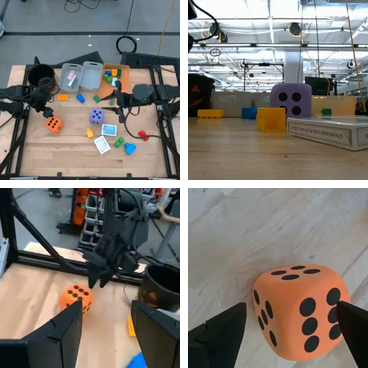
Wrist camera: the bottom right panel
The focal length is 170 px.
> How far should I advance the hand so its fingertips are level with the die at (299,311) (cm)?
Roughly 1.8 cm ahead of the tips.
